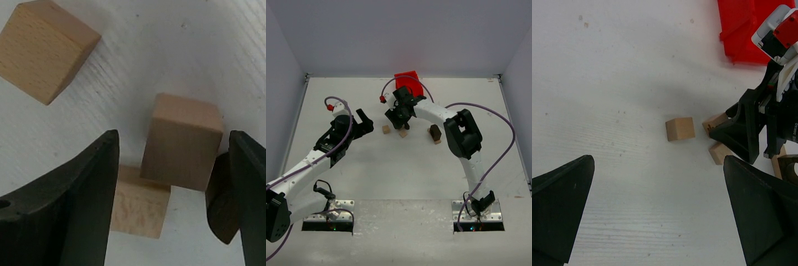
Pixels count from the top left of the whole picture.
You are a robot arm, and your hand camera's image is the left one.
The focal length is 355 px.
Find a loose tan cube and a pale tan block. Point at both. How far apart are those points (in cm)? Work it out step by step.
Loose tan cube: at (42, 49), depth ≈ 12.9 cm
Pale tan block: at (183, 140), depth ≈ 13.7 cm
Difference in the image plane ≈ 6.2 cm
Depth difference = 13.7 - 12.9 = 0.8 cm
Distance = √(difference in the image plane² + depth difference²) = √(6.2² + 0.8²) = 6.3 cm
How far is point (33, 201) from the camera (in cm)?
7.5
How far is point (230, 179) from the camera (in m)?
0.152
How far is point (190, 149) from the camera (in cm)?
13.9
